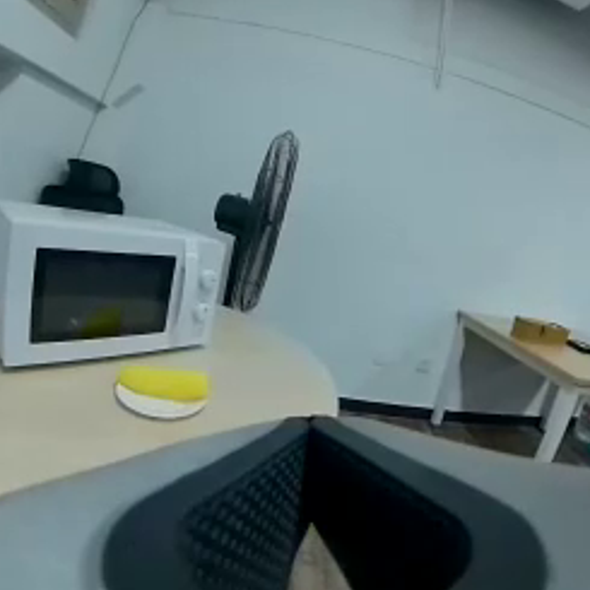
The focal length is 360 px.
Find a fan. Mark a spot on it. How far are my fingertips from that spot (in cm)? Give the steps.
Where the fingertips would meet: at (321, 410), depth: about 11.0 cm
Fan: at (254, 222), depth: about 148.5 cm
Forward = object depth - fingertip depth = 148.5 - 11.0 = 137.5 cm
Right of the fingertips: about -18.2 cm
Down from the fingertips: about -14.0 cm
Distance = sqrt(forward^2 + right^2 + down^2) = sqrt(137.5^2 + (-18.2)^2 + (-14.0)^2) = 139.4 cm
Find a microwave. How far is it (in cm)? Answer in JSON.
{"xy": [78, 287], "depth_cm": 57.4}
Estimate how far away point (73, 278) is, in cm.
56.4
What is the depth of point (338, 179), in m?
2.001
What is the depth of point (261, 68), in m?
1.928
